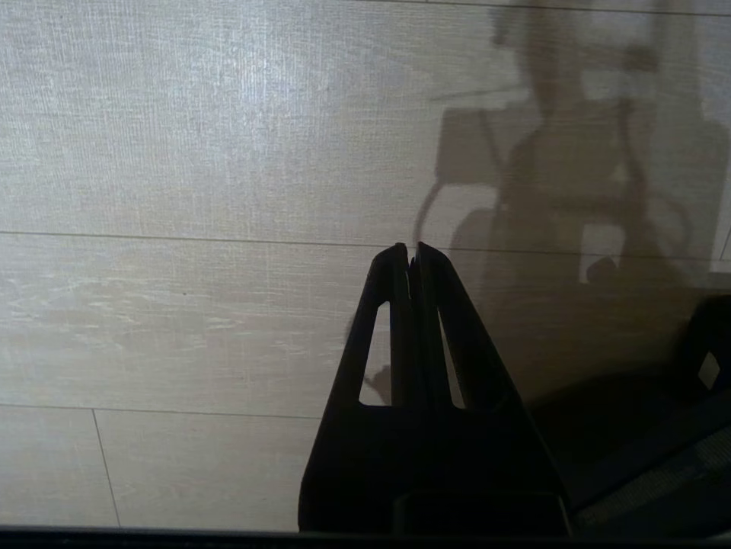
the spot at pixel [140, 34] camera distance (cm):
37.9
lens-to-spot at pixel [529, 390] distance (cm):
50.2
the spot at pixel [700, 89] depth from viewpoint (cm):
38.7
